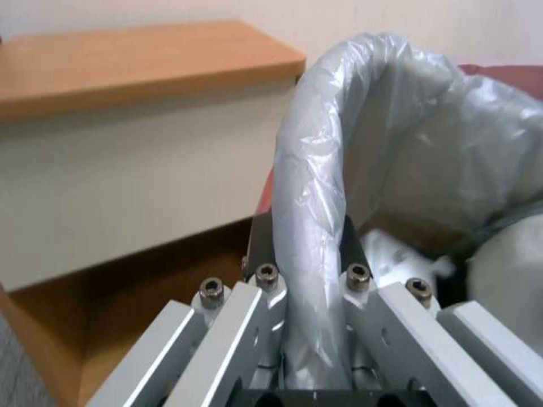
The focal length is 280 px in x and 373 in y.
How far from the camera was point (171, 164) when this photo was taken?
0.320 m

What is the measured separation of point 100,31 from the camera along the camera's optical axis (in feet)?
1.658

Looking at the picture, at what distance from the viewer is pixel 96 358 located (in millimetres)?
485

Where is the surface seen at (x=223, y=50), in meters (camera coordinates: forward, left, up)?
(0.364, 0.064, 0.155)

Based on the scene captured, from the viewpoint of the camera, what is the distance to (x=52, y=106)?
0.808 ft

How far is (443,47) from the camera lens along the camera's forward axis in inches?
35.28

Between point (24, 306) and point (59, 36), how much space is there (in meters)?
0.344

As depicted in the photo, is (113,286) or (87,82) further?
(113,286)

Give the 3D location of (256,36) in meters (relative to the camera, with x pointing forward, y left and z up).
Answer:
(0.440, 0.025, 0.203)

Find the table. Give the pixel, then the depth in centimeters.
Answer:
[142,63], 32.1 centimeters

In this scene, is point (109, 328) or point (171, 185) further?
point (109, 328)

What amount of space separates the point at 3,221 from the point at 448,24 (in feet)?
3.672

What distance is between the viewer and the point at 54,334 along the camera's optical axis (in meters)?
0.398

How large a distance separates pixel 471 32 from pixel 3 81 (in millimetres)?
1192

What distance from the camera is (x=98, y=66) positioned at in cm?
30.9

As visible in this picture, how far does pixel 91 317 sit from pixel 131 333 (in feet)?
0.309

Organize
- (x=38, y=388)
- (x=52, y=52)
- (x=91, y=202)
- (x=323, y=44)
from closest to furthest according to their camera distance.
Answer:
1. (x=91, y=202)
2. (x=52, y=52)
3. (x=38, y=388)
4. (x=323, y=44)

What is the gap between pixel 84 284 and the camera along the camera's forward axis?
1.777ft
